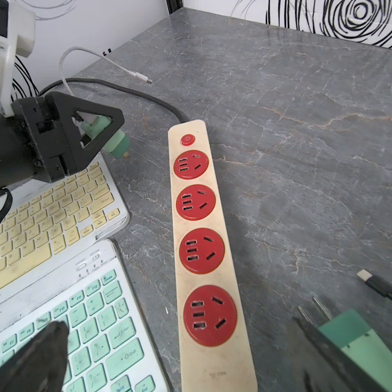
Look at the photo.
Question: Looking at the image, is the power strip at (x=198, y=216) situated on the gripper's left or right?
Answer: Pretty sure it's right.

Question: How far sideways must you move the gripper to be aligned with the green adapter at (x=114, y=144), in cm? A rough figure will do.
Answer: 7 cm left, more or less.

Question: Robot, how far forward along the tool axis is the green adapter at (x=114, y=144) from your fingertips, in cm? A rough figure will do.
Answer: 21 cm from the fingertips.

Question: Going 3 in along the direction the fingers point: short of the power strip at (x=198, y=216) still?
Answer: Yes

